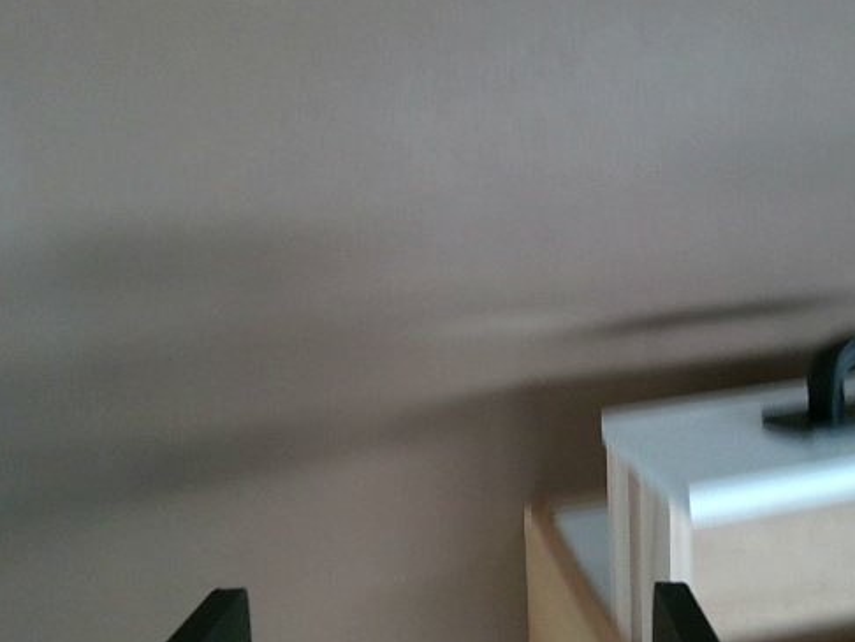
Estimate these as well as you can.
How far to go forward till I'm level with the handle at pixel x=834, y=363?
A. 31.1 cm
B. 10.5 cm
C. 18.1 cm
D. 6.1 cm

B. 10.5 cm

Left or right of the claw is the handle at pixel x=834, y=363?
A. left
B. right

B. right

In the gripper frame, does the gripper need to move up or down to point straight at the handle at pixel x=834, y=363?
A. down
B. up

B. up

